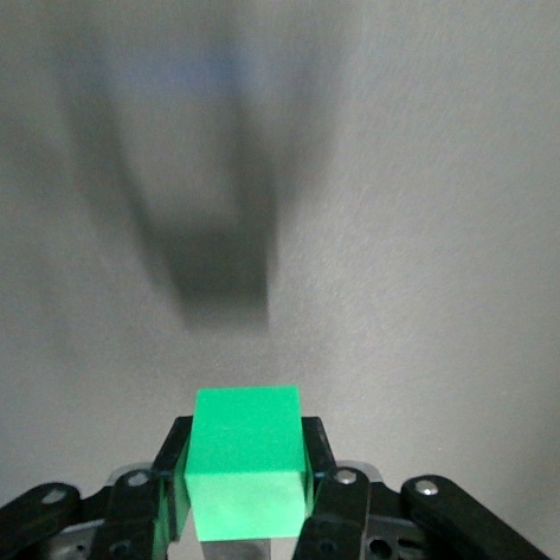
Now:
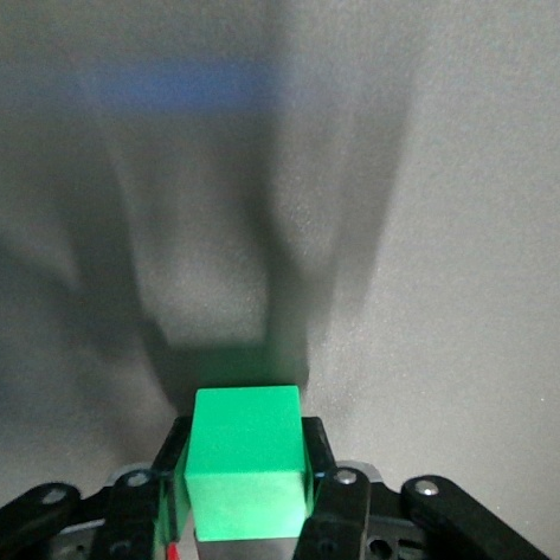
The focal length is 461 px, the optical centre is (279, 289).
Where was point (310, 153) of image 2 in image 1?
[252, 323]
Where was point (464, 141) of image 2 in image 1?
[343, 312]
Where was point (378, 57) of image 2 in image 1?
[284, 277]
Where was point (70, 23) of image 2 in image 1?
[115, 274]
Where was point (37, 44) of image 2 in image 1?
[98, 284]
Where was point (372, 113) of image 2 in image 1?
[285, 302]
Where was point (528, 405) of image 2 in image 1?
[426, 454]
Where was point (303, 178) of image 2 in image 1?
[250, 335]
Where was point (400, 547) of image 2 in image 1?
on the gripper
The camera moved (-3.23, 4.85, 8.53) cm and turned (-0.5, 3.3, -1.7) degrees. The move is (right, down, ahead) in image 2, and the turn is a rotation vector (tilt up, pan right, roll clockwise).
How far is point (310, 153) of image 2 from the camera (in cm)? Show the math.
Same point in image 1: (252, 323)
Lens distortion: small
Without the rotation = (252, 323) rotated by (0.5, -3.3, 1.7) degrees = (224, 318)
Shift in y = 318 − 153 = 165 px
Pixels from centre = 318 − 289 = 29 px
Depth = (focal length × move down − pixels from centre × move ahead) / shift = (461 × 4.85 − 29 × 8.53) / 165 = (2235.85 − 247.37) / 165 = 1988.48 / 165 = 12.1 cm
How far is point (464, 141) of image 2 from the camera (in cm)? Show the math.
Same point in image 1: (343, 312)
Lens distortion: small
Without the rotation = (343, 312) rotated by (0.5, -3.3, 1.7) degrees = (315, 309)
Shift in y = 309 − 141 = 168 px
Pixels from centre = 309 − 289 = 20 px
Depth = (focal length × move down − pixels from centre × move ahead) / shift = (461 × 4.85 − 20 × 8.53) / 168 = (2235.85 − 170.6) / 168 = 2065.25 / 168 = 12.3 cm
